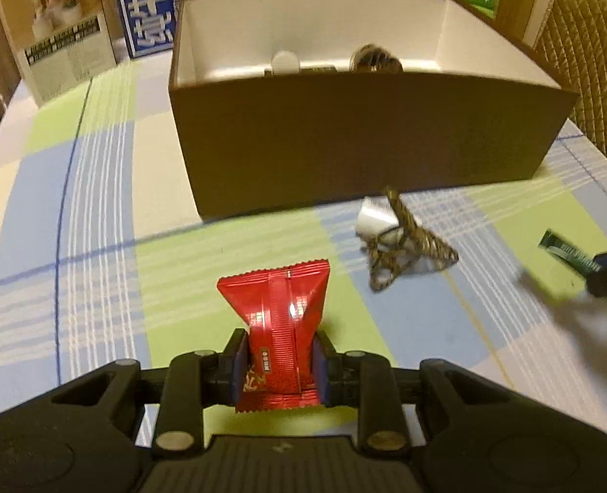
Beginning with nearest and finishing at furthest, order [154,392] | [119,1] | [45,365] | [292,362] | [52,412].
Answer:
[52,412] < [154,392] < [292,362] < [45,365] < [119,1]

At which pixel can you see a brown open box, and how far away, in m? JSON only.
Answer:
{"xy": [367, 146], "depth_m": 0.249}

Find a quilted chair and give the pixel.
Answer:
(605, 78)

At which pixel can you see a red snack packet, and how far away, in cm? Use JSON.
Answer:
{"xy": [278, 310], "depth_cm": 14.6}

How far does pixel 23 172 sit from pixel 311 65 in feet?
1.217

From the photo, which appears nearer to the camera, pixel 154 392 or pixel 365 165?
pixel 154 392

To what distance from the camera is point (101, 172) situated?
0.303 meters

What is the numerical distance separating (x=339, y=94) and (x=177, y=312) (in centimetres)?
17.6

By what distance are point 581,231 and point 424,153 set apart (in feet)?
0.668

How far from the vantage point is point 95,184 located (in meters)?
0.294

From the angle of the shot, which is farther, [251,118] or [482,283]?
[482,283]

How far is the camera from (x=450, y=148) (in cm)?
26.7

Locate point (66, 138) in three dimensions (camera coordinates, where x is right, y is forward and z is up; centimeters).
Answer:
(-26.6, 33.2, 12.4)

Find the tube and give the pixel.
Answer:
(564,250)

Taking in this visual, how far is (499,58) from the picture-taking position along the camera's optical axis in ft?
1.069

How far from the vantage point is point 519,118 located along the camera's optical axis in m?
0.249

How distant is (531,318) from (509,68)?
26.6 centimetres

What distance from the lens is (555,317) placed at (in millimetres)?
236

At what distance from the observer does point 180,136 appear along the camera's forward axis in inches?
8.12

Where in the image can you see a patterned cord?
(406, 247)

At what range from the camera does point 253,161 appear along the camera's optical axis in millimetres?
238

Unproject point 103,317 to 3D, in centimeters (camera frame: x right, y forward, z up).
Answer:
(-14.0, 22.4, -5.0)
